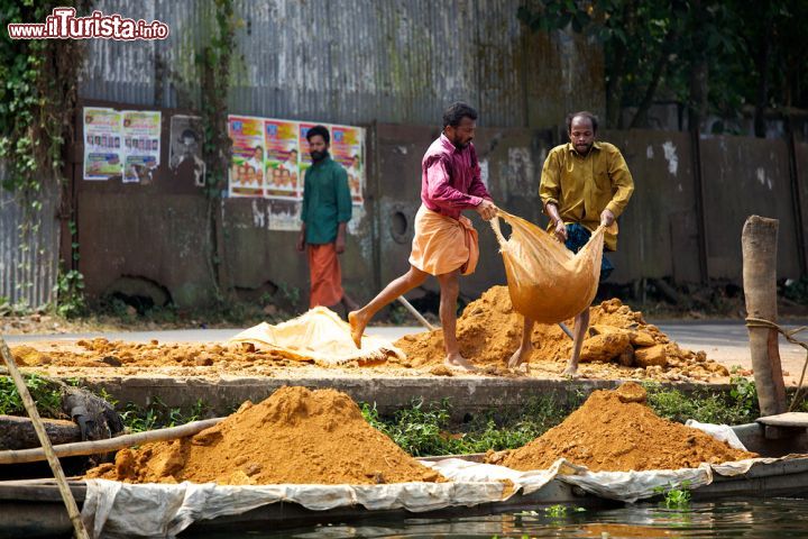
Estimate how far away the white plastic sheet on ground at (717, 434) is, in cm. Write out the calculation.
Edges: (686, 420), (746, 449)
Real size: about 38.9 cm
Size in pixels = sqrt((746 - 686)^2 + (449 - 420)^2) = 67 px
Focal length: about 2470 px
Distance = focal length * real size / size in pixels = 2470 * 38.9 / 67 = 1434.1 cm
